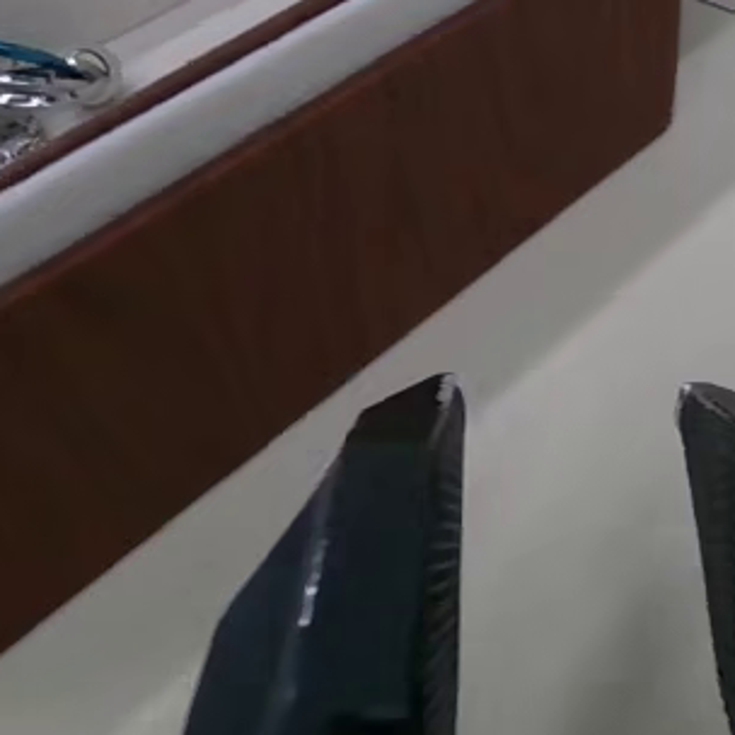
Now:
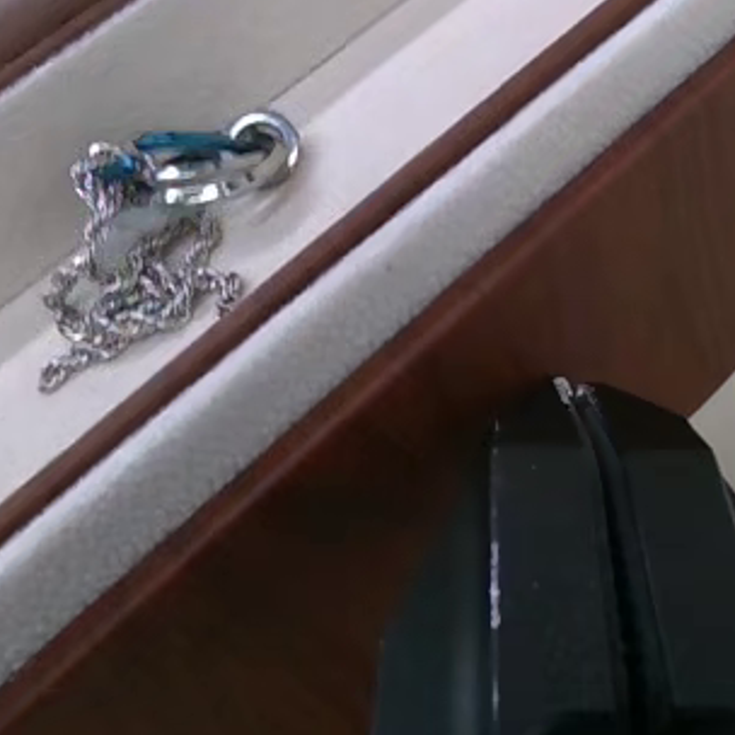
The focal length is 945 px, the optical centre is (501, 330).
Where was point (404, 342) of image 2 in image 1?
moved
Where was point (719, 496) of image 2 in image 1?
on the gripper
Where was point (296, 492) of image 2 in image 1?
on the gripper
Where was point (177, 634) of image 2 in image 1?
on the gripper
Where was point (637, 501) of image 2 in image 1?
on the gripper
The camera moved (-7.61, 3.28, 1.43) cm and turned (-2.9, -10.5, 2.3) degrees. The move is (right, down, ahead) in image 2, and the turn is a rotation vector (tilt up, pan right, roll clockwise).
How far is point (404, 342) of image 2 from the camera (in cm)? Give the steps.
In image 1: it moved, so can't triangulate
Estimated depth ≈ 8.3 cm
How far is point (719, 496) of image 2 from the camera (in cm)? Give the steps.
In image 1: it moves with the camera, so can't triangulate
Estimated depth ≈ 7.2 cm
